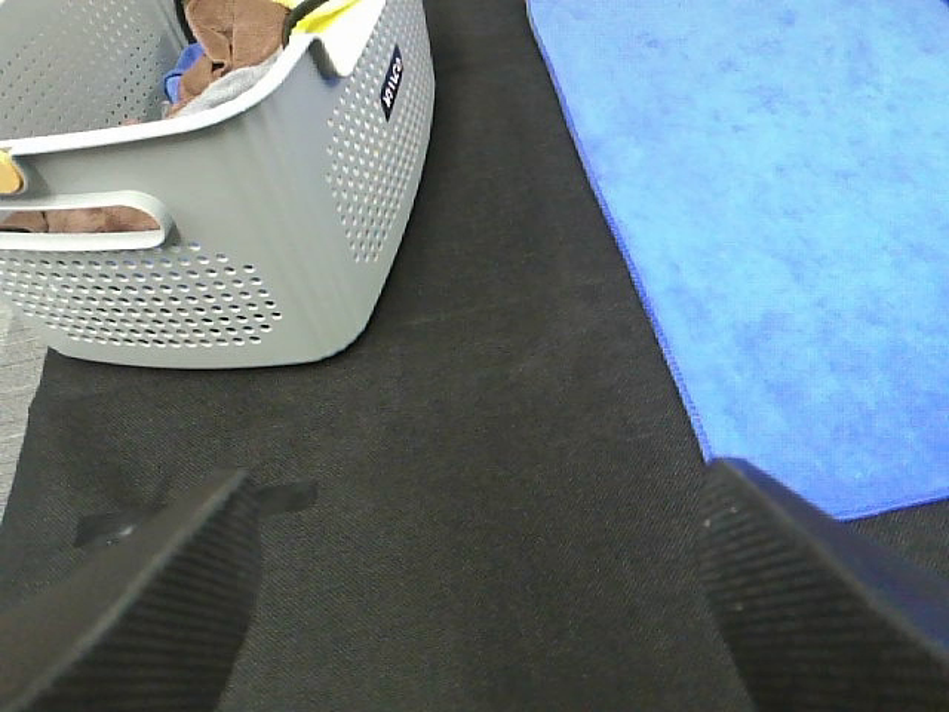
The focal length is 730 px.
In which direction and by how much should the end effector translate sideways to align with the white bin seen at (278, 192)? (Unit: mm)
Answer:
90 millimeters to the left.
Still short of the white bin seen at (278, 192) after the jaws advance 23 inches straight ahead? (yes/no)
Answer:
No.
